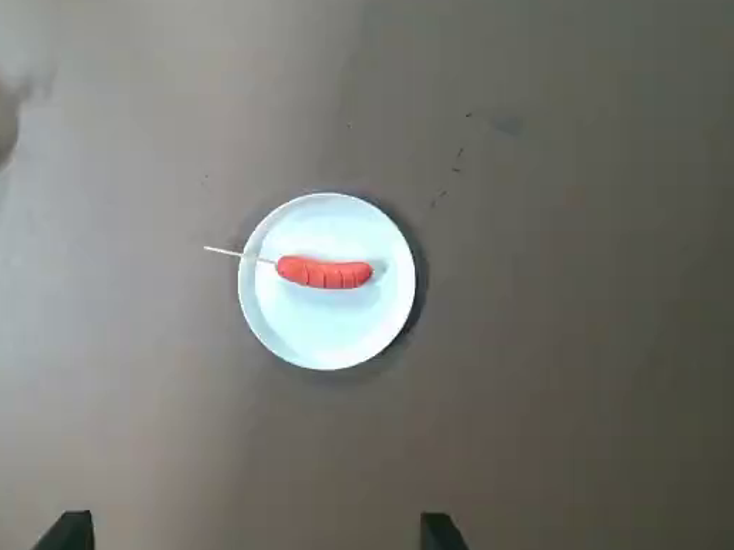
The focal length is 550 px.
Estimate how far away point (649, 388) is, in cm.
59.3
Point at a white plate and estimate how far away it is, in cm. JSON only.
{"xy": [315, 328], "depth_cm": 59.7}
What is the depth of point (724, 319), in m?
0.577
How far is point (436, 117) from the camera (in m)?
0.559
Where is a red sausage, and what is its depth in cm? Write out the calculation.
Location: (304, 271)
Edges: (276, 269), (370, 277)
Span in pixels = √((370 − 276)² + (277 − 269)²) = 94 px
Real span ≈ 9.6 cm
Depth = focal length × real span / span in pixels = 550 × 9.6 / 94 = 56.2 cm
